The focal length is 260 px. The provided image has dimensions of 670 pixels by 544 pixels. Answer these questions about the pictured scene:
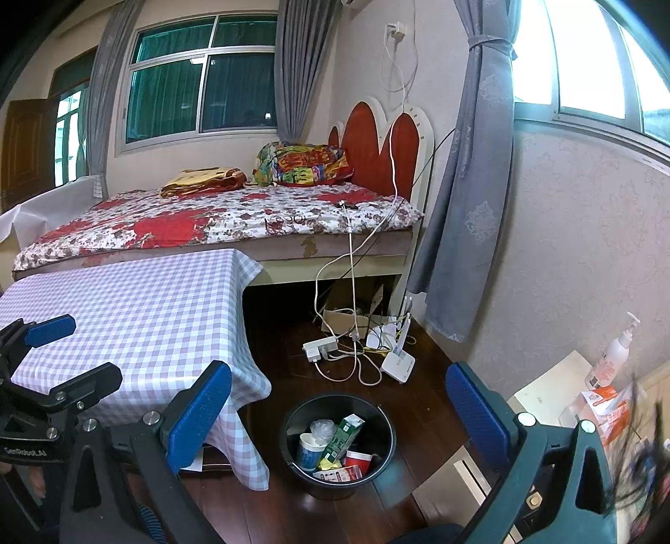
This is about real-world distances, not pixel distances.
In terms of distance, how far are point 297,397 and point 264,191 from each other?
40.75 inches

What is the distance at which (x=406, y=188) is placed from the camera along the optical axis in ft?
3.312

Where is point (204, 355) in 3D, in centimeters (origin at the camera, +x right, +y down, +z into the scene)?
(-21.7, 10.8, 36.7)

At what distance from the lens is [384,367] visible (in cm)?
90.4

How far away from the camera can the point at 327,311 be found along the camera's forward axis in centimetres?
106.8

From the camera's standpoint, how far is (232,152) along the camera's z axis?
1.942 m

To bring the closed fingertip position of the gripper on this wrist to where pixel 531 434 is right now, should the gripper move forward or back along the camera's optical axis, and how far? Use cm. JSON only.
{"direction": "back", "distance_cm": 7.5}

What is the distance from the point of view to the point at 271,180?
4.862 feet

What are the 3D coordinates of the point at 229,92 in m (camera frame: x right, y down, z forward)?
(-0.995, -1.804, 1.694)

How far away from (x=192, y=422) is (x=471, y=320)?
68.9 cm

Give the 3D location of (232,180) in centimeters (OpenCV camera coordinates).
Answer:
(-58.0, -59.6, 124.3)

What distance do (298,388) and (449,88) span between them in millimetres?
1266

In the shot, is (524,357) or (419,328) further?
(419,328)

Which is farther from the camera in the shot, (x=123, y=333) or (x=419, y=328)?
(x=419, y=328)

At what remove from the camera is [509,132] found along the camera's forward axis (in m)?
0.434

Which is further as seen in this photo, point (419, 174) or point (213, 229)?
point (419, 174)

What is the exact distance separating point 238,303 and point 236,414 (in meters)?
0.292

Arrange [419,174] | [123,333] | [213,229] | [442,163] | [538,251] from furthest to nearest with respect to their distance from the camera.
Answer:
[419,174] > [442,163] > [213,229] > [538,251] > [123,333]

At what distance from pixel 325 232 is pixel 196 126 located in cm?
200.2

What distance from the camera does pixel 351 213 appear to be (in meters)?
0.909

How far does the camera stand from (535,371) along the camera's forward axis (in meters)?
0.538

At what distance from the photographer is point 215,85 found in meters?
1.603

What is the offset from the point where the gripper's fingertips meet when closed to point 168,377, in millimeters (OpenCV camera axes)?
(-260, 100, 185)

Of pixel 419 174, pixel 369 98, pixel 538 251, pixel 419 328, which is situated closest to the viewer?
pixel 538 251

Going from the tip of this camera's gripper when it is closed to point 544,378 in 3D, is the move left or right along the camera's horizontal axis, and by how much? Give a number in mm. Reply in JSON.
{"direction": "right", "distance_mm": 382}

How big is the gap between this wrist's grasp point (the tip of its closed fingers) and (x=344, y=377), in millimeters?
834

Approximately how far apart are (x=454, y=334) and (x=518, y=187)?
462mm
